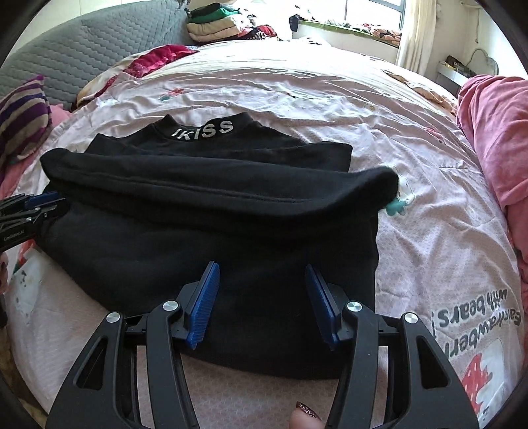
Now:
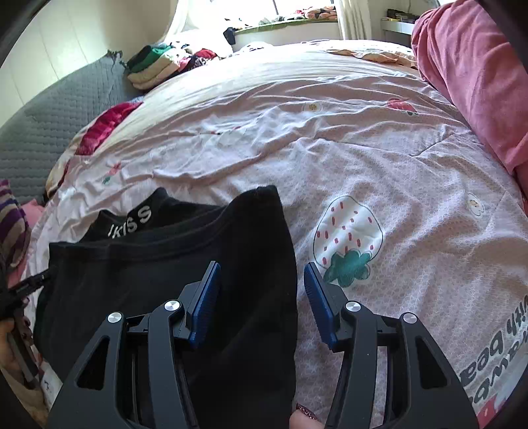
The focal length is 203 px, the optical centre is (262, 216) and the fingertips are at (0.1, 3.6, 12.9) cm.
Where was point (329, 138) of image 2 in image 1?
[383, 132]
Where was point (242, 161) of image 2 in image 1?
[319, 120]
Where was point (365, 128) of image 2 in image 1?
[407, 136]
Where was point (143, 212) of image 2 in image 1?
[225, 124]
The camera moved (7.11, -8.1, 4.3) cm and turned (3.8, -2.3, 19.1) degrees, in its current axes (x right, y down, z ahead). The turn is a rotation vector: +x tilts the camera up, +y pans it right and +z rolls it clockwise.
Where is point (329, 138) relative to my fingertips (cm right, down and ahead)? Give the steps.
Same point in image 1: (383, 132)
Lens distortion: too large to triangulate
Estimated depth ≈ 22.1 cm
Right of the camera ≈ 8.1 cm
Down from the camera ≈ -9.4 cm
From the fingertips = (right, down, depth) − fingertips = (8.1, -9.4, 22.1) − (0.1, 3.6, 12.9) = (8.0, -13.0, 9.2) cm
Would the fingertips close on that exact spot? no
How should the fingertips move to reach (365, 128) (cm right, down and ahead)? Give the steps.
Same point in image 1: (407, 136)
Lens distortion: too large to triangulate
Estimated depth ≈ 22.1 cm
Right of the camera ≈ 13.3 cm
Down from the camera ≈ -11.5 cm
From the fingertips = (right, down, depth) − fingertips = (13.3, -11.5, 22.1) − (0.1, 3.6, 12.9) = (13.2, -15.1, 9.2) cm
Would the fingertips close on that exact spot? no
